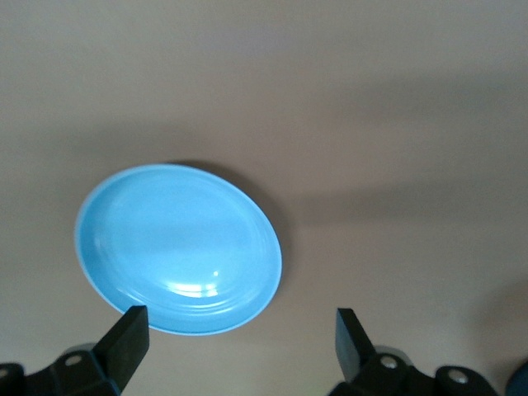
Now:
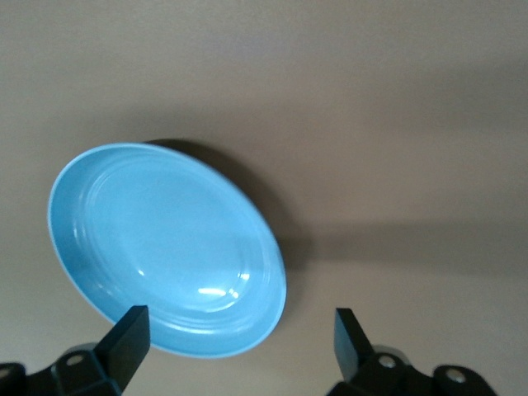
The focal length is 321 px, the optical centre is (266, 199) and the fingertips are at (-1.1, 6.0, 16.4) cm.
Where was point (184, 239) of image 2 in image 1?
[190, 237]
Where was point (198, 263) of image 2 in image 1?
[200, 255]
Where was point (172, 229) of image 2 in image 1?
[180, 230]
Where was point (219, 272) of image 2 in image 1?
[220, 261]
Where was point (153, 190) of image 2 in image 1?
[159, 197]
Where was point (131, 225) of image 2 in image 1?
[141, 229]
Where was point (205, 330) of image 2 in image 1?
[206, 312]
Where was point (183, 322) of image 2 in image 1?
[187, 309]
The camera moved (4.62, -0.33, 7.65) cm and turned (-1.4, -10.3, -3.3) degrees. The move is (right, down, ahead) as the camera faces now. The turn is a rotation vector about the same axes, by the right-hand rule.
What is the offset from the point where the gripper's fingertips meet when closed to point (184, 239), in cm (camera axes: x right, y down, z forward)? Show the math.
Same point in image 1: (190, 237)
Lens distortion: small
Without the rotation = (190, 237) rotated by (1.4, 10.3, 3.3) degrees = (247, 225)
Parallax in x = 247 - 184 = 63 px
Pixels from centre = 247 - 266 = -19 px
Depth = (focal length * move right - pixels from centre * move ahead) / parallax = (321 * 4.62 - (-19) * 7.65) / 63 = (1483.02 - (-145.35)) / 63 = 1628.37 / 63 = 25.8 cm
Right of the camera = (x - centre x) * depth / focal length = (184 - 266) * 25.8 / 321 = -6.6 cm
Down from the camera = (y - centre y) * depth / focal length = (239 - 199) * 25.8 / 321 = 3.2 cm
From the fingertips = (right, down, depth) - fingertips = (-6.6, 3.2, 25.8) - (-1.1, 6.0, 16.4) = (-5.5, -2.8, 9.4) cm
Would the fingertips close on that exact spot? no
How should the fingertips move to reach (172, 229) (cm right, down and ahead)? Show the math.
Same point in image 1: (180, 230)
Lens distortion: small
Without the rotation = (180, 230) rotated by (1.4, 10.3, 3.3) degrees = (238, 218)
Parallax in x = 238 - 172 = 66 px
Pixels from centre = 238 - 266 = -28 px
Depth = (focal length * move right - pixels from centre * move ahead) / parallax = (321 * 4.62 - (-28) * 7.65) / 66 = (1483.02 - (-214.2)) / 66 = 1697.22 / 66 = 25.7 cm
Right of the camera = (x - centre x) * depth / focal length = (172 - 266) * 25.7 / 321 = -7.5 cm
Down from the camera = (y - centre y) * depth / focal length = (229 - 199) * 25.7 / 321 = 2.4 cm
From the fingertips = (right, down, depth) - fingertips = (-7.5, 2.4, 25.7) - (-1.1, 6.0, 16.4) = (-6.4, -3.6, 9.3) cm
Would the fingertips close on that exact spot? no
